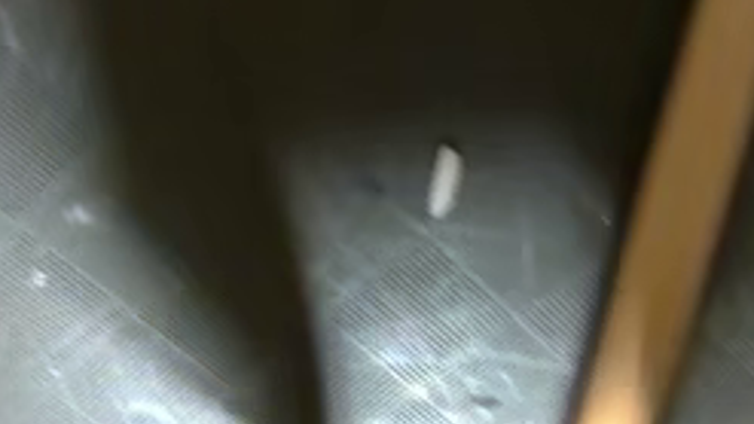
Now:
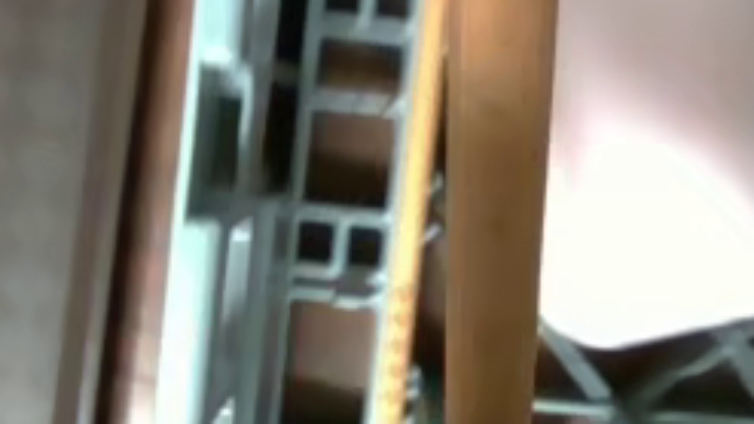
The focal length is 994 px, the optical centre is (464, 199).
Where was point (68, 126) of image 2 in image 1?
out of view
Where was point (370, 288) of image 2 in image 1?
out of view
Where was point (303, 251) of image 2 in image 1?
out of view
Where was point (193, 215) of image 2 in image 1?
out of view
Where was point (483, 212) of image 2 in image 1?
moved
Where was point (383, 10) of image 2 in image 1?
out of view
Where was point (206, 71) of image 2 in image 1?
out of view
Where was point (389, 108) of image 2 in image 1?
out of view
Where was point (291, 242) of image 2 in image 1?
out of view
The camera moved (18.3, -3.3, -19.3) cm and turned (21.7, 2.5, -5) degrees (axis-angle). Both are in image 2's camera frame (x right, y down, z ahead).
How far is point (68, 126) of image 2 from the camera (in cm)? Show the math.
In image 1: out of view, so can't triangulate
Depth ≈ 27.5 cm
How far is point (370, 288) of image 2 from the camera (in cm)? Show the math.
In image 1: out of view, so can't triangulate
Depth ≈ 27.4 cm
